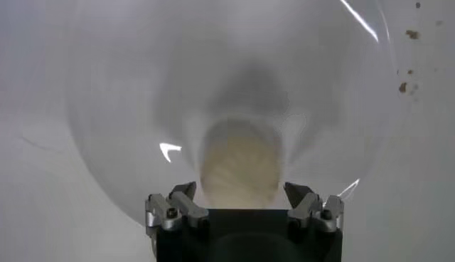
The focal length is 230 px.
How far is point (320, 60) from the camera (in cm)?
24.0
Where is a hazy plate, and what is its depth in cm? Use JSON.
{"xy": [129, 107], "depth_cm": 23.4}
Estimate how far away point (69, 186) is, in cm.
24.4
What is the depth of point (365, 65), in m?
0.243
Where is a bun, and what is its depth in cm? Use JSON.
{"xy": [239, 171], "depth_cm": 25.3}
